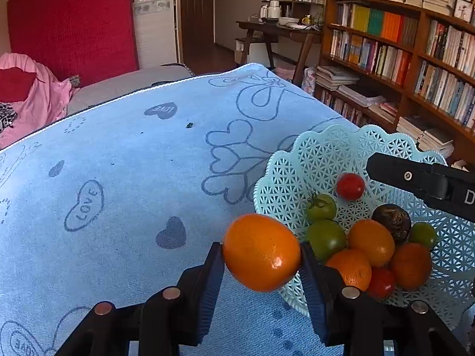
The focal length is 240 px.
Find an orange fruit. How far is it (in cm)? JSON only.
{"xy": [260, 247], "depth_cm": 10.5}
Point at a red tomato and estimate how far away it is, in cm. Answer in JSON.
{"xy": [350, 188], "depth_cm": 22.3}
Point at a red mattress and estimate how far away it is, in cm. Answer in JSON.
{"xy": [93, 28], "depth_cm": 174.8}
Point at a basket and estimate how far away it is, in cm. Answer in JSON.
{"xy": [315, 162], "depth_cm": 23.6}
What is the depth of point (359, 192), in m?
0.222
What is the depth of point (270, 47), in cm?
251.4
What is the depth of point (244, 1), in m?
2.913
